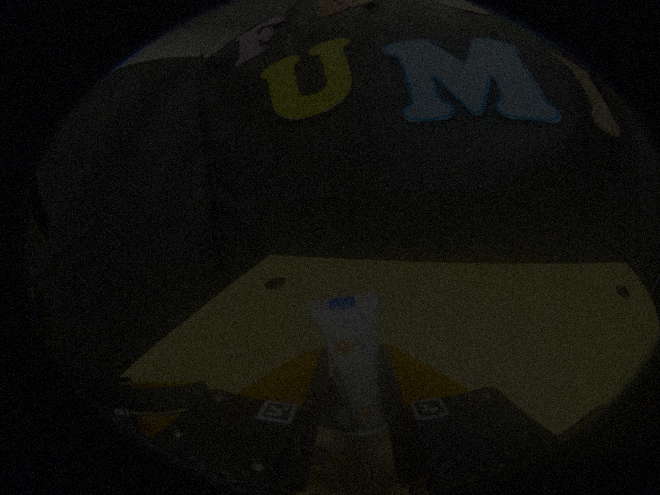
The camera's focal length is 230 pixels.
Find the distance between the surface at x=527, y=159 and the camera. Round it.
approximately 27 cm
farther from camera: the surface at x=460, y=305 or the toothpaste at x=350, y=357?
the surface at x=460, y=305
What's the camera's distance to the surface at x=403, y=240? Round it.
approximately 52 cm
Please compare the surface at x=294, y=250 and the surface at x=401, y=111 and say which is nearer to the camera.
the surface at x=401, y=111
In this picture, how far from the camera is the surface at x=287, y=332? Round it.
approximately 35 cm
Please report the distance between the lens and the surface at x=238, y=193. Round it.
approximately 71 cm
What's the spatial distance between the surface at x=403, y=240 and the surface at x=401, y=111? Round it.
approximately 36 cm
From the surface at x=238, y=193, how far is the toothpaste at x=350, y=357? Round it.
approximately 74 cm
